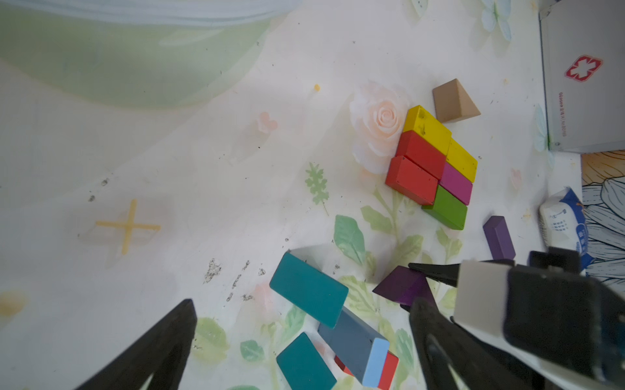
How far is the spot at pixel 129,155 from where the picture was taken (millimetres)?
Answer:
about 142 millimetres
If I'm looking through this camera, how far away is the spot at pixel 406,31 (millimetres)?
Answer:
about 261 millimetres
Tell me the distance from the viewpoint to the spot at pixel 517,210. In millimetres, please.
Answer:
about 354 millimetres
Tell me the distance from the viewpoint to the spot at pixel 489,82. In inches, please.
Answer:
about 13.2 inches
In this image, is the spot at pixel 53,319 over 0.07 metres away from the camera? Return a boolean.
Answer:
true
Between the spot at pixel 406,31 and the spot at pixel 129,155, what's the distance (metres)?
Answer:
about 0.306 metres
